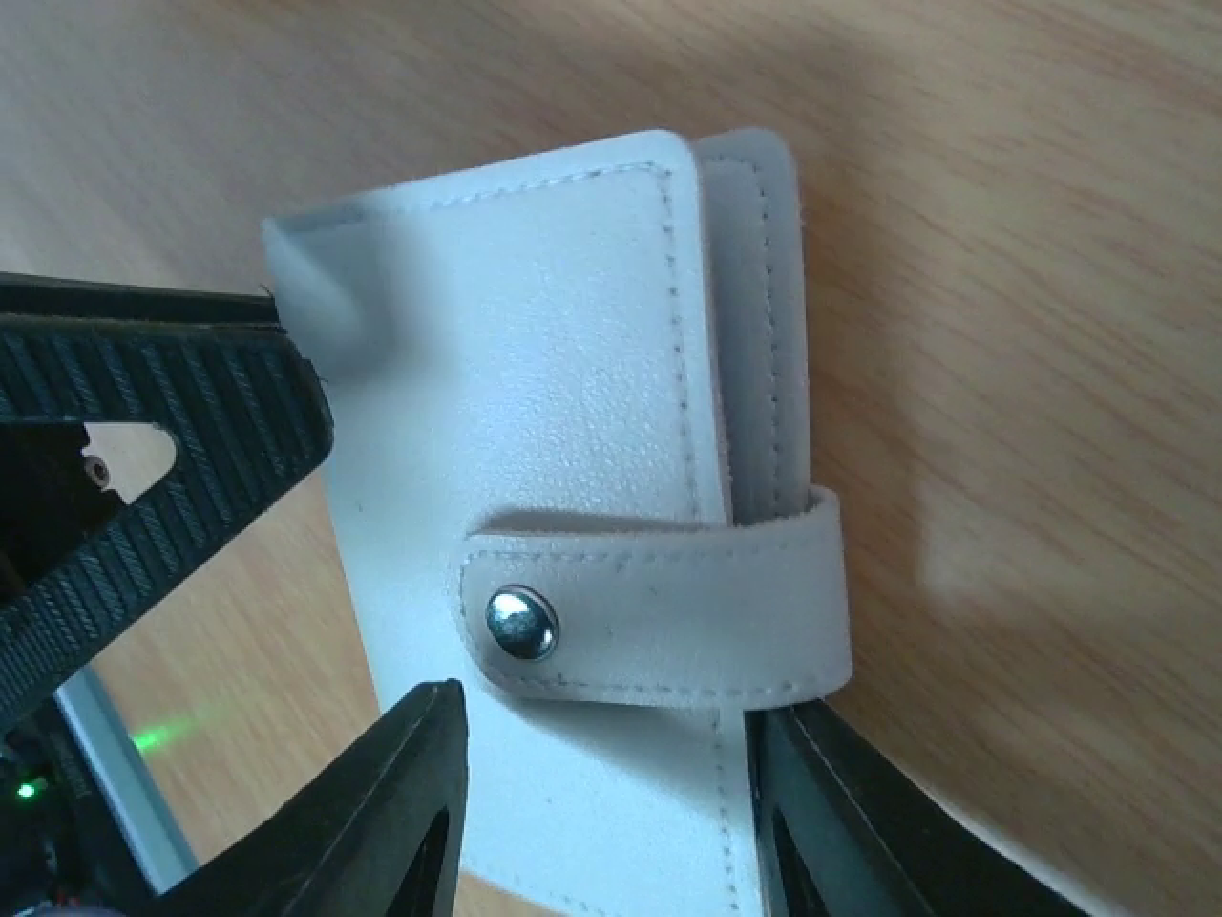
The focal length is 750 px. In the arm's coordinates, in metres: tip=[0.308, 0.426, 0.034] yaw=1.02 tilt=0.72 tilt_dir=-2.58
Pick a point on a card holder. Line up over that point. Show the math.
Card holder: pixel (554, 342)
Going straight down, the gripper lands at: (610, 719)
Offset right in the picture: about 0.001 m
Offset up in the picture: about 0.048 m
Picture right, in the arm's axes = (cos(yaw), sin(yaw)) = (cos(1.02), sin(1.02)) = (0.523, 0.852)
Picture up, in the arm's axes = (-sin(yaw), cos(yaw)) = (-0.852, 0.523)
Move = offset right * picture right + offset up * picture up = 0.001 * (0.523, 0.852) + 0.048 * (-0.852, 0.523) = (-0.040, 0.026) m
New position = tip + move = (0.308, 0.426) + (-0.040, 0.026) = (0.268, 0.452) m
Length of the move = sqrt((-0.040)^2 + 0.026^2) = 0.048 m
Lined up to begin with (within 0.02 m)? 0.048 >= 0.02, so no
